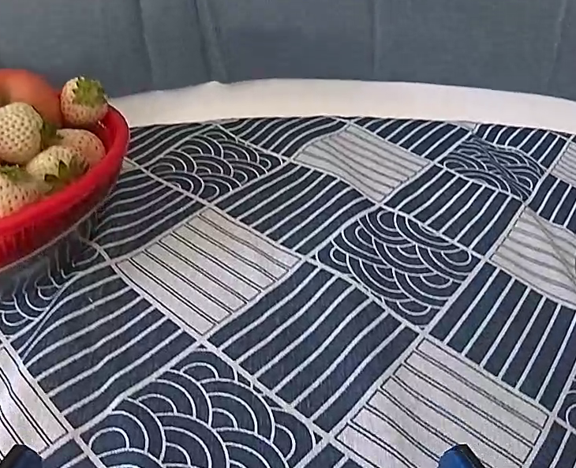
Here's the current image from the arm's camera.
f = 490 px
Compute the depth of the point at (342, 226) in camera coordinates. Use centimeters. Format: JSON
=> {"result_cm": 27.8}
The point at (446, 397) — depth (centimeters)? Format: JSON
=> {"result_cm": 19.5}
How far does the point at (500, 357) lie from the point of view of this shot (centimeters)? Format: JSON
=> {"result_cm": 21.2}
